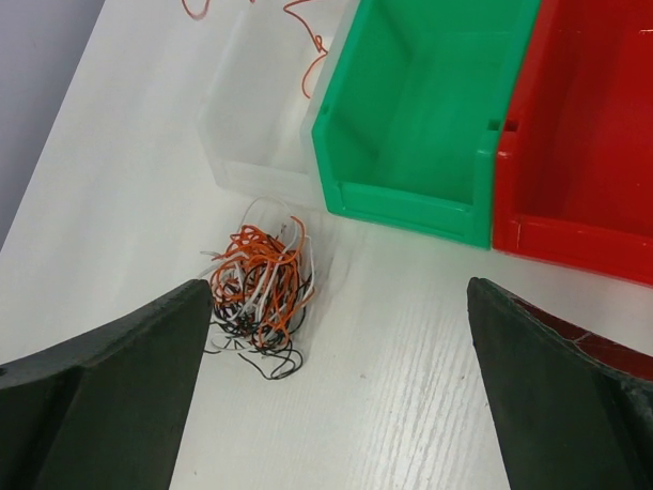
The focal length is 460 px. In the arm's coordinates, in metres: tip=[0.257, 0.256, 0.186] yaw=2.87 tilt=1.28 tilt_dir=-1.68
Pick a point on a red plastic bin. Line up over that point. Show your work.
Red plastic bin: pixel (647, 161)
Going straight down, the gripper lands at: (471, 343)
Offset right in the image: about 0.115 m
Offset up in the image: about 0.099 m
Image right, in the arm's axes = (cos(yaw), sin(yaw)) = (cos(2.87), sin(2.87)) = (-0.963, 0.268)
Image up, in the arm's axes = (-sin(yaw), cos(yaw)) = (-0.268, -0.963)
Move = offset right * image right + offset up * image up = 0.115 * (-0.963, 0.268) + 0.099 * (-0.268, -0.963) = (-0.137, -0.065) m
New position = tip + move = (0.257, 0.256) + (-0.137, -0.065) = (0.120, 0.191) m
Distance to move = sqrt((-0.137)^2 + (-0.065)^2) = 0.152 m
Lined up already (within 0.02 m)? 0.152 >= 0.02, so no
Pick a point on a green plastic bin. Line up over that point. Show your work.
Green plastic bin: pixel (407, 126)
Going straight down, the gripper lands at: (471, 343)
Offset right in the image: about -0.032 m
Offset up in the image: about 0.167 m
Image right, in the arm's axes = (cos(yaw), sin(yaw)) = (cos(2.87), sin(2.87)) = (-0.963, 0.268)
Image up, in the arm's axes = (-sin(yaw), cos(yaw)) = (-0.268, -0.963)
Move = offset right * image right + offset up * image up = -0.032 * (-0.963, 0.268) + 0.167 * (-0.268, -0.963) = (-0.014, -0.169) m
New position = tip + move = (0.257, 0.256) + (-0.014, -0.169) = (0.243, 0.087) m
Distance to move = sqrt((-0.014)^2 + (-0.169)^2) = 0.170 m
Lined up already (within 0.02 m)? 0.170 >= 0.02, so no
